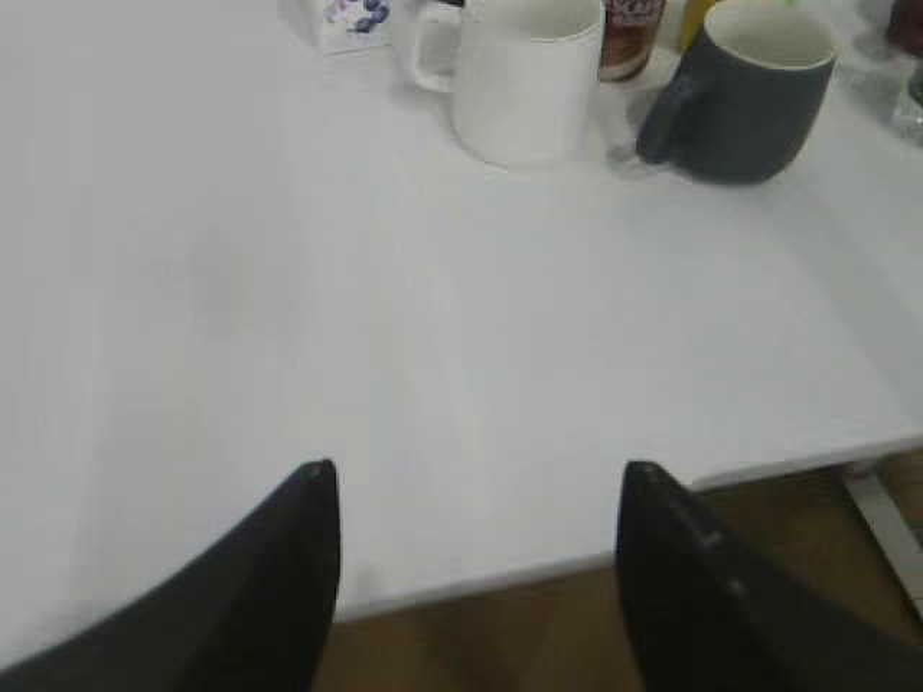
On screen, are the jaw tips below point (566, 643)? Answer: no
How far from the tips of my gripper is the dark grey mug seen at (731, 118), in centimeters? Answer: 36.3 centimetres
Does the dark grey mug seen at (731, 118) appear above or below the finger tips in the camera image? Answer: above
